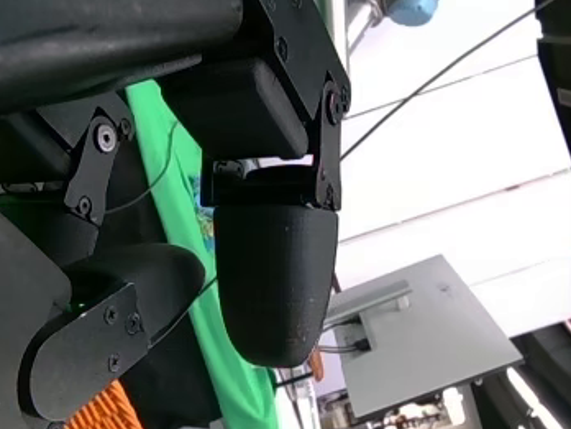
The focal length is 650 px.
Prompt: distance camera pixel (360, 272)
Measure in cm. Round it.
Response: Approximately 210 cm.

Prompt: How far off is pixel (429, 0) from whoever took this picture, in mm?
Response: Approximately 1576 mm.

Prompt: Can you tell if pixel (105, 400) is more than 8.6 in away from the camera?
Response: Yes.

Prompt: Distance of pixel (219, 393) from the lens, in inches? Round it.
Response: Approximately 37 in.

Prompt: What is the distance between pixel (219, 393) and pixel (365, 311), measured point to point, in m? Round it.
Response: Approximately 0.69 m.

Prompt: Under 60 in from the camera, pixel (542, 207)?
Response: No.

